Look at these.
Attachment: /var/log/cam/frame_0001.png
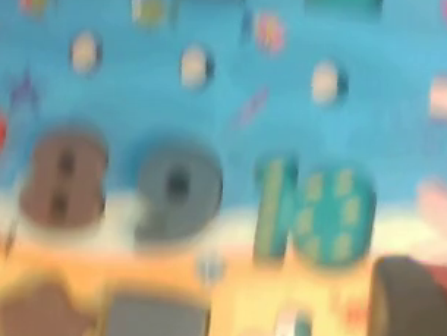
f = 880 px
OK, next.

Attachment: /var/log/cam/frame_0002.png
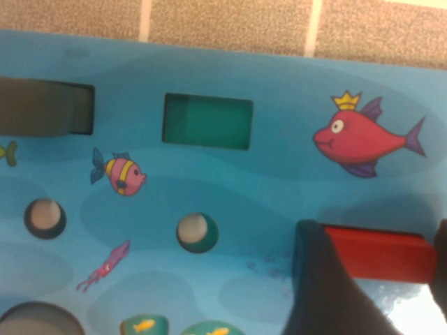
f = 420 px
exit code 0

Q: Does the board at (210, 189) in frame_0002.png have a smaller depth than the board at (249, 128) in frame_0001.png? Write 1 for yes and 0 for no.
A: 1
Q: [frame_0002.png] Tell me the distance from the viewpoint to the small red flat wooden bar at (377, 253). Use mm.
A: 116 millimeters
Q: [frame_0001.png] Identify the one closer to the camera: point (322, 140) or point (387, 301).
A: Point (387, 301)
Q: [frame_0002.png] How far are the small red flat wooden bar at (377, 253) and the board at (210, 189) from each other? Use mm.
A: 50 millimeters
